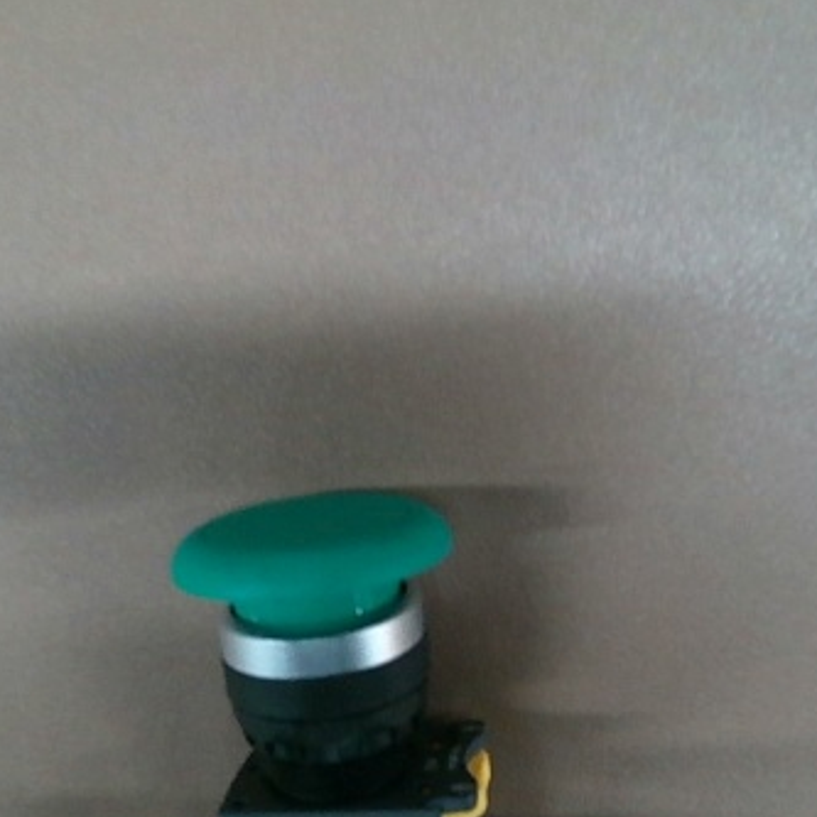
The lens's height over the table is 14 cm.
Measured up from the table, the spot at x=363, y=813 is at 3 cm.
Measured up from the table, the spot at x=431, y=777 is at 2 cm.
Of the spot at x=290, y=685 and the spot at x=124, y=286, the spot at x=124, y=286 is lower.
